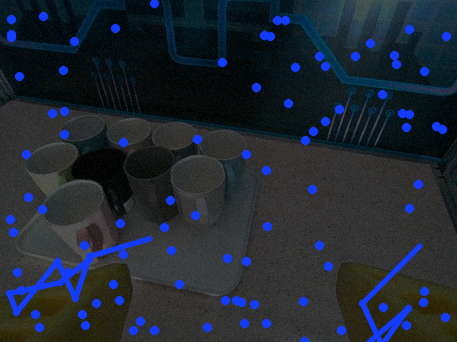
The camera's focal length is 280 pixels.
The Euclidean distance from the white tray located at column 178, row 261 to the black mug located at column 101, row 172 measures 20.8 centimetres.
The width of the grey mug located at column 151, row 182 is 6.2 centimetres.
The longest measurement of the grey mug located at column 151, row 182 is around 13.2 centimetres.
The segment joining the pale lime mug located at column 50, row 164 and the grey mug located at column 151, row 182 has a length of 21.3 centimetres.
